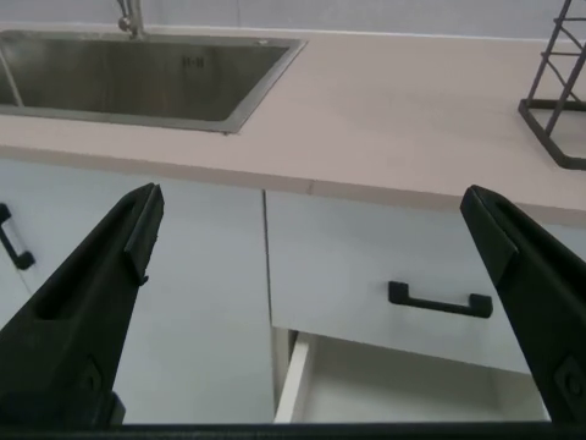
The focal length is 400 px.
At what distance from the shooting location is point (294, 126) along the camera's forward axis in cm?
44.7

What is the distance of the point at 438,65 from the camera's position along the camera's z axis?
636mm

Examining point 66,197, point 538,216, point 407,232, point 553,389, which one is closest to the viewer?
point 553,389

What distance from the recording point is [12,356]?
70 millimetres

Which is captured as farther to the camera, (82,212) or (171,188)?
(82,212)

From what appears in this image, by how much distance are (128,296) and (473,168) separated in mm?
346

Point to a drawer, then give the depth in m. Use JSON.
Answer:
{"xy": [387, 379], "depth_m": 0.635}

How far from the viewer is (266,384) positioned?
59.7 cm

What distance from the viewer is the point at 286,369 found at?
0.584 m

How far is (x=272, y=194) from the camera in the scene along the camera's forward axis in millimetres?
391

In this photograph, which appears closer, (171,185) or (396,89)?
(171,185)

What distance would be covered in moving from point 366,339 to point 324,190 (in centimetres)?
22.4

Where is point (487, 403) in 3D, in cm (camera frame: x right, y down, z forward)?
(29.9, 28.2, 60.4)

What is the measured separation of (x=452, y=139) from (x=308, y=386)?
406mm

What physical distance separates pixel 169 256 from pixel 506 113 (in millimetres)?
437

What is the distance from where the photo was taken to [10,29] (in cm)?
90.8

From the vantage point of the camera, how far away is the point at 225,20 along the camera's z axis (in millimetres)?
874

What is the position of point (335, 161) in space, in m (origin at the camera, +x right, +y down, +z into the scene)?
(0.040, -0.054, 0.380)
